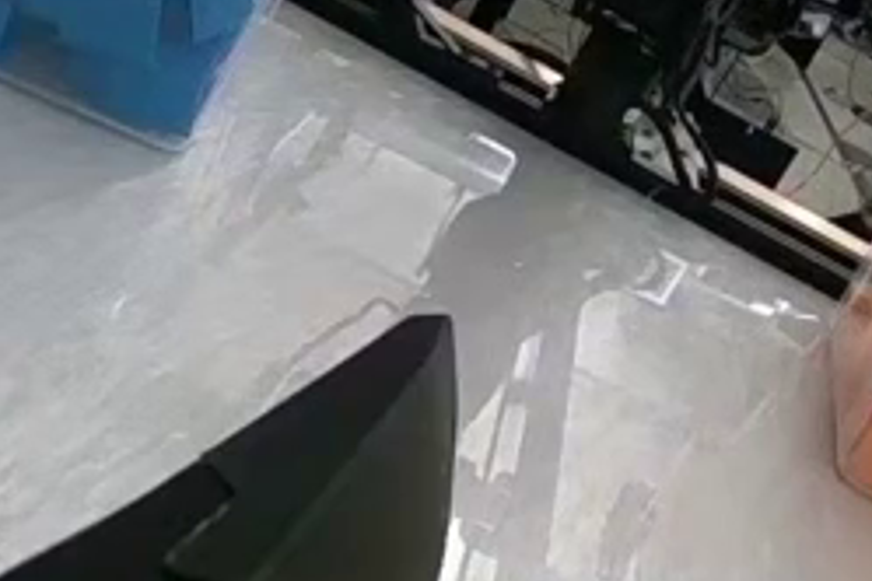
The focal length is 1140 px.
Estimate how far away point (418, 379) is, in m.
0.09
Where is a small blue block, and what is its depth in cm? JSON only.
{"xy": [148, 99], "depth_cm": 45.6}
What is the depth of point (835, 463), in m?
0.53
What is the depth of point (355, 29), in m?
0.72
